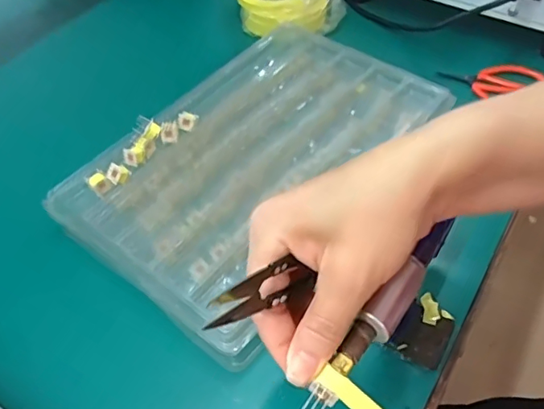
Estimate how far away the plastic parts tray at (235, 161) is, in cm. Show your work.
Endpoints: (408, 72), (193, 342)
Actual size ~ 31.3 cm
Size in the image = sqrt((408 - 193)**2 + (342 - 72)**2) = 345 px
Focal length ~ 510 px
Distance from the camera = focal length * actual size / size in the image = 510 * 31.3 / 345 = 46.3 cm
